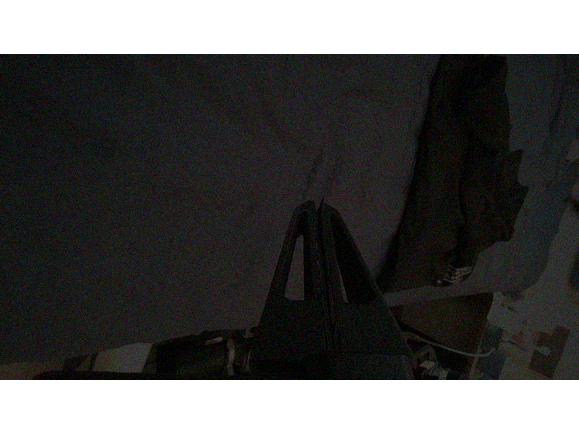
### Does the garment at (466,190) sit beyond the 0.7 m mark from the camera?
no

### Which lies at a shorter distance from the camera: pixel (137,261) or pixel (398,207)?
pixel (137,261)

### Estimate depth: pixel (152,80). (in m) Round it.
0.16

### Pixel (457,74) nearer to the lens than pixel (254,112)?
no

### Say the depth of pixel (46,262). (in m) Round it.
0.16

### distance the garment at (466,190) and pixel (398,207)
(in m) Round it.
0.13

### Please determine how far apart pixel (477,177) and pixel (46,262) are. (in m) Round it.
0.47

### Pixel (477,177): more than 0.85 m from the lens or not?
no

